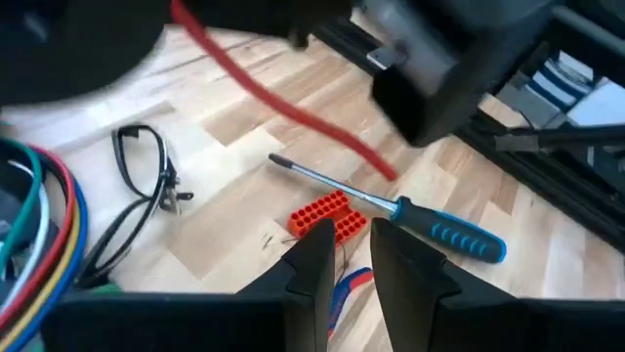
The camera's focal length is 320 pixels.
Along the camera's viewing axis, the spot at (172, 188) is 9.8 inches out.
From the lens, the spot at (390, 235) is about 3.5 inches away.
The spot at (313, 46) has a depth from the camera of 19.8 inches.
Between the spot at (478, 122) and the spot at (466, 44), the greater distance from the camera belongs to the spot at (478, 122).
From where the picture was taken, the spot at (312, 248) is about 3.1 inches away.
